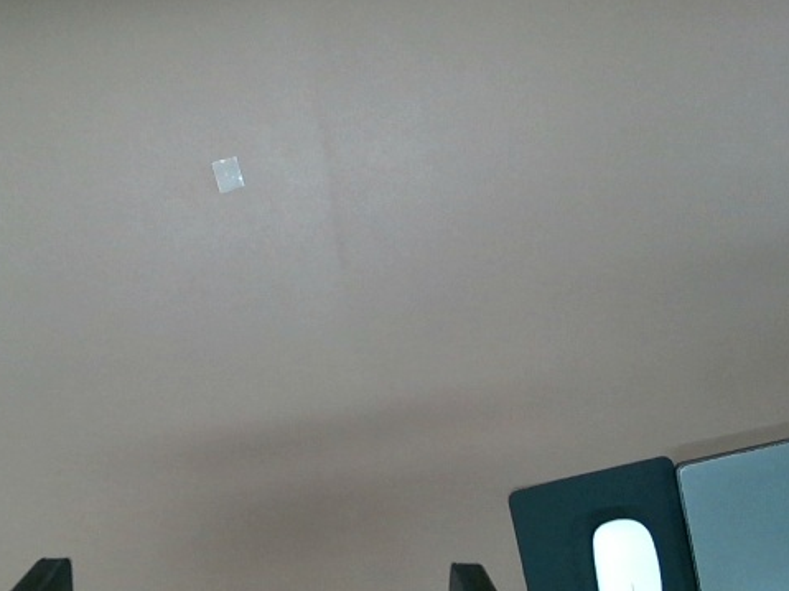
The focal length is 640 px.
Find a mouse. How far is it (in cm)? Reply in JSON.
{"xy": [631, 573], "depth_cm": 61.5}
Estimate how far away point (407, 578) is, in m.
0.633
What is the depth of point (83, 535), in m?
0.636
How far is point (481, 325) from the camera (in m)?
0.608
